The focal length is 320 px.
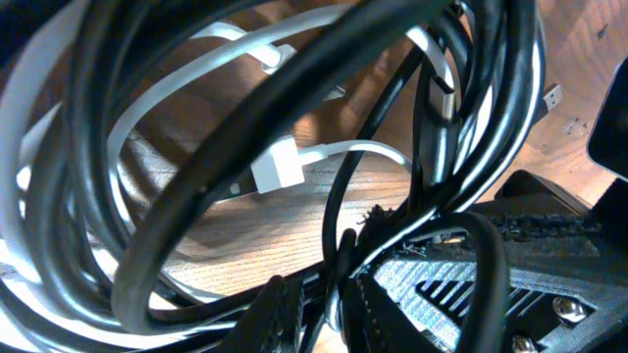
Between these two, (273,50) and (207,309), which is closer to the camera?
(273,50)

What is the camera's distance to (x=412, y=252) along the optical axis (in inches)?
3.75

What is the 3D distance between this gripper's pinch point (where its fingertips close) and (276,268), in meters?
0.059

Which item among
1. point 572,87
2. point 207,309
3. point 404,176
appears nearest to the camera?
point 207,309

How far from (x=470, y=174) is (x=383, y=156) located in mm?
50

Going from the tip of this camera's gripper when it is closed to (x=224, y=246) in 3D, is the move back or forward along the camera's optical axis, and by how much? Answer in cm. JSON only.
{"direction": "forward", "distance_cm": 2.3}

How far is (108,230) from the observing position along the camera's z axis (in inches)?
2.82

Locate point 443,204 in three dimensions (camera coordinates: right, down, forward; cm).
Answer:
(3.9, 0.8, 9.6)

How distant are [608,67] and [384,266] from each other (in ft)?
0.899

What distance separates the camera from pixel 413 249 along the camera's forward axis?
9.6cm

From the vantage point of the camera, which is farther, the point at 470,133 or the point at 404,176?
the point at 404,176

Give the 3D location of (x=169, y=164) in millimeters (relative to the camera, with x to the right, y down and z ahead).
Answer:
(-38, -3, 83)

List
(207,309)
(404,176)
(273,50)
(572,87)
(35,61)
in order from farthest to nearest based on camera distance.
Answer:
(572,87), (404,176), (207,309), (273,50), (35,61)

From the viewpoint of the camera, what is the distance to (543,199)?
0.123 m

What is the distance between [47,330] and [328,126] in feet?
0.327

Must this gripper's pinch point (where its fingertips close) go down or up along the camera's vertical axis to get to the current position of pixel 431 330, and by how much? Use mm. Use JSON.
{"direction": "down", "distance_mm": 18}

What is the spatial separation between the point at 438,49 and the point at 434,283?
0.231 feet

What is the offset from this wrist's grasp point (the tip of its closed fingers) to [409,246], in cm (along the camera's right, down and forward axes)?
(2.9, -1.3, 0.1)

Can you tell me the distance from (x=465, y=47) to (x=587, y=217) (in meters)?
0.084

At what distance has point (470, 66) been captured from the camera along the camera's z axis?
0.090 metres

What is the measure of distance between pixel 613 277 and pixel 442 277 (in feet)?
0.154

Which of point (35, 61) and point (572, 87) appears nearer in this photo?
point (35, 61)

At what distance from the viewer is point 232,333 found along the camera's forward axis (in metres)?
0.062

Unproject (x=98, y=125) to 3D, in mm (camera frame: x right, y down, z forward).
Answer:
(-43, -10, 62)

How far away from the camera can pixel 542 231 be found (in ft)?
0.344

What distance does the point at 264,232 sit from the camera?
127 mm

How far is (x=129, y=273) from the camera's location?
7.0 centimetres
